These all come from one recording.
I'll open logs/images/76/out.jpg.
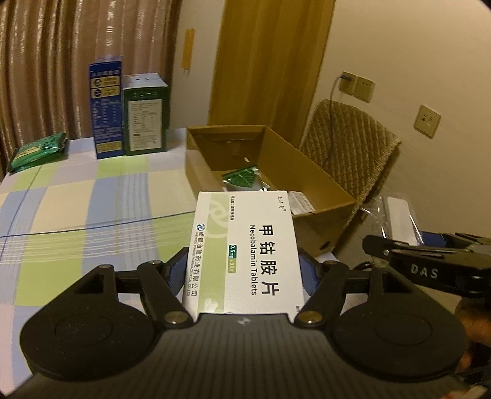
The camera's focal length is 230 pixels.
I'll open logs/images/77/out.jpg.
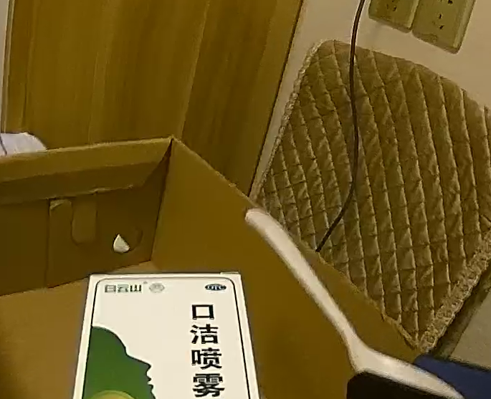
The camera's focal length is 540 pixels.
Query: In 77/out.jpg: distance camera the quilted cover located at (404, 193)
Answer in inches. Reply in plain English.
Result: Depth: 28.9 in.
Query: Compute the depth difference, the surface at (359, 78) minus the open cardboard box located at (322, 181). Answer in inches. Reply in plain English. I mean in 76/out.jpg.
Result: The surface at (359, 78) is farther by 12.6 in.
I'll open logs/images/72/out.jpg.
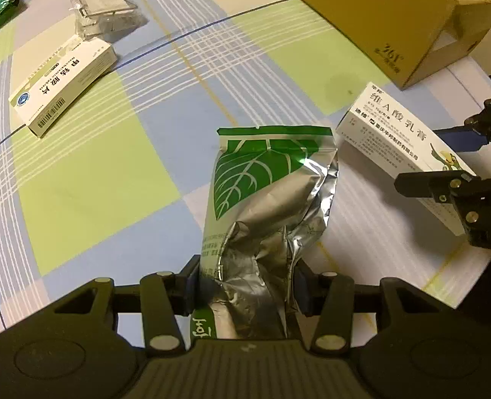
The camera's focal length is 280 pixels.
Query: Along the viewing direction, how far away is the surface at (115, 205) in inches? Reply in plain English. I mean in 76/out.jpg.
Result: It's about 17.3 in away.
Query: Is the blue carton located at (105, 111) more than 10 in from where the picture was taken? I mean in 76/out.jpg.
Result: Yes.
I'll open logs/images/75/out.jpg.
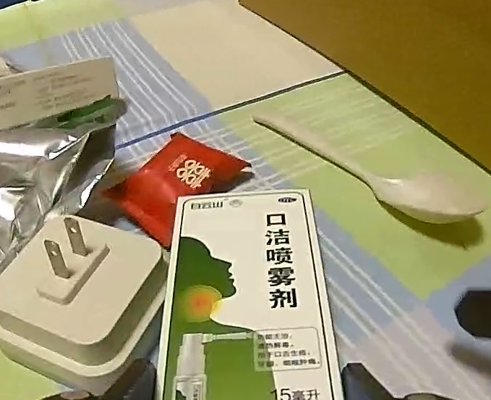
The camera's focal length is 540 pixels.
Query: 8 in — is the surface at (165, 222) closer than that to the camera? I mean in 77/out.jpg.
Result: No.
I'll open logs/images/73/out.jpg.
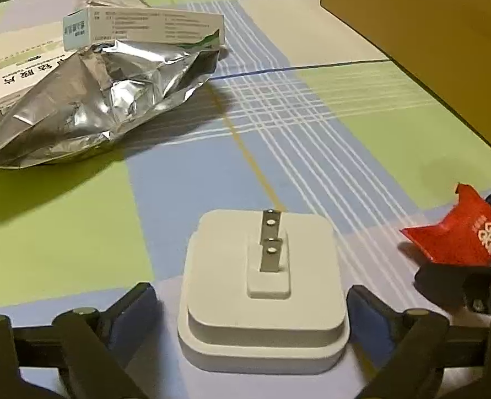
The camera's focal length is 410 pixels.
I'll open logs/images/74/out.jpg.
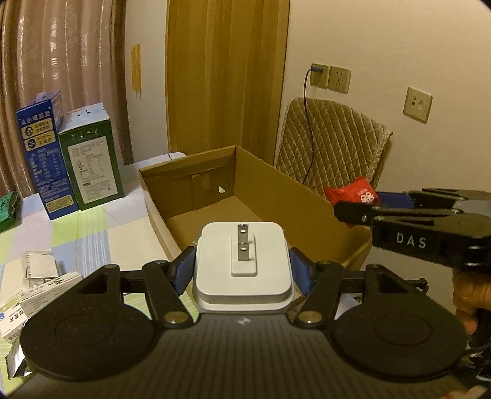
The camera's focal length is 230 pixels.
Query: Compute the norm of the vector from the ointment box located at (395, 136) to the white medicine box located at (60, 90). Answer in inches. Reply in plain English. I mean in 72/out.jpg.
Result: It's about 11.5 in.
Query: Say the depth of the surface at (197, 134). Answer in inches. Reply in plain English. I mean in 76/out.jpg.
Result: The surface at (197, 134) sits about 20.3 in away.
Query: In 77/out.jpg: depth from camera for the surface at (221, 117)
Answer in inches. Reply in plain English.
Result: Approximately 36.4 in.
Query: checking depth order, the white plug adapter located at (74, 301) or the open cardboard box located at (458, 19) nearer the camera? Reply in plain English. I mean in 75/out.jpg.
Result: the white plug adapter
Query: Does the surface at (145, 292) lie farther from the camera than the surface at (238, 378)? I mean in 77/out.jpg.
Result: Yes.
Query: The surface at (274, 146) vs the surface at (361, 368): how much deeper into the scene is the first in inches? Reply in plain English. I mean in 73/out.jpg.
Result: Roughly 4.0 in.
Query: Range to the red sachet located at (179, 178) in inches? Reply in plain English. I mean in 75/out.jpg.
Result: 9.9 in.
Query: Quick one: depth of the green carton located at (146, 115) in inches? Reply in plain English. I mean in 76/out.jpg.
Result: Roughly 21.8 in.
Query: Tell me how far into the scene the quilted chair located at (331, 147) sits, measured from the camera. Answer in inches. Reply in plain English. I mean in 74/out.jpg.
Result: Roughly 28.7 in.
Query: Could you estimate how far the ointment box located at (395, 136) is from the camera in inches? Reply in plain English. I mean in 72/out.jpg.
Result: It's 6.2 in away.
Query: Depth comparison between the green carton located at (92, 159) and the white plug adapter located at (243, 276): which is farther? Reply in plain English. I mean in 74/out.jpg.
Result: Farther: the green carton
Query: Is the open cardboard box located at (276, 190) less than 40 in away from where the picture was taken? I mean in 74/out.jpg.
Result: Yes.
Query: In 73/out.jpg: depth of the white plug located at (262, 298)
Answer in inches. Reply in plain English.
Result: Estimated at 5.2 in.
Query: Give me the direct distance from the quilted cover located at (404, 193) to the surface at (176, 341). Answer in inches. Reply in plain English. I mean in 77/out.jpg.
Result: It comes to 24.8 in.
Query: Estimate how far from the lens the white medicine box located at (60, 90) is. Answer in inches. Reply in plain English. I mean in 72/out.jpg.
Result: Its depth is about 8.7 in.
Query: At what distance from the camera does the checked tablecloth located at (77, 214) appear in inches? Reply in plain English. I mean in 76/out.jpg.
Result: Approximately 15.4 in.
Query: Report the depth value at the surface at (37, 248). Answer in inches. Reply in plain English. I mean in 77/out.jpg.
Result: 15.8 in.
